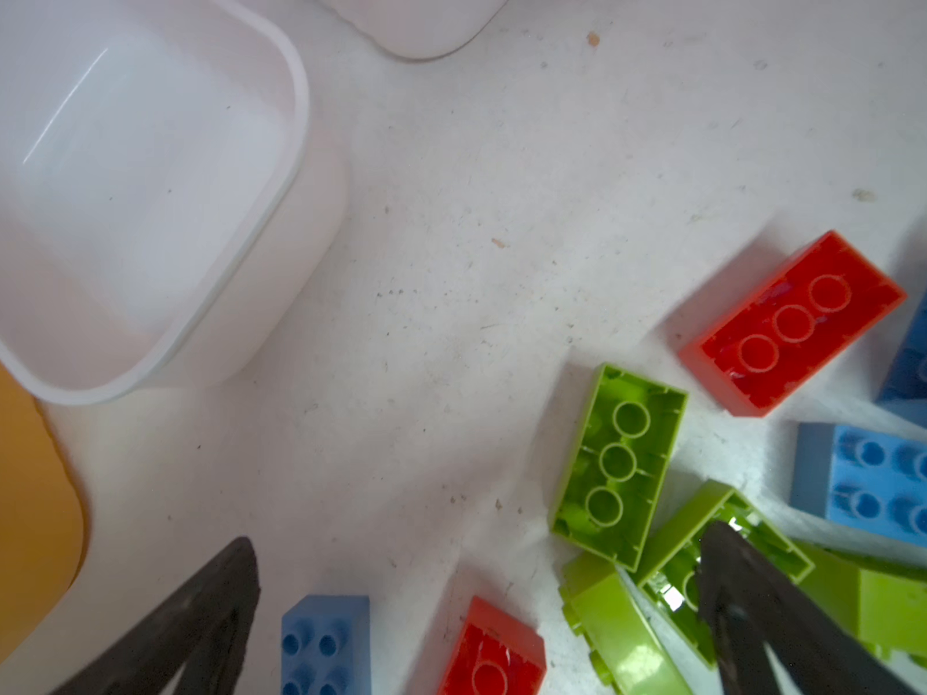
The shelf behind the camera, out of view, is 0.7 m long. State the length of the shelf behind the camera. 0.7 m
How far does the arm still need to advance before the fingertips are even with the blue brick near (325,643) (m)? 0.029 metres.
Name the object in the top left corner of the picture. It is an empty white plastic container with rounded corners.
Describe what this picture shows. Red, green and blue toy bricks lie on a scuffed white surface near a white plastic container, with part of an orange-yellow object at the left edge and dark gripper fingers at the bottom.
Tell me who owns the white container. I can't tell who owns it from the photo.
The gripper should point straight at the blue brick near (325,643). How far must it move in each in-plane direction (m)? Left by 0.047 metres; down by 0.085 metres.
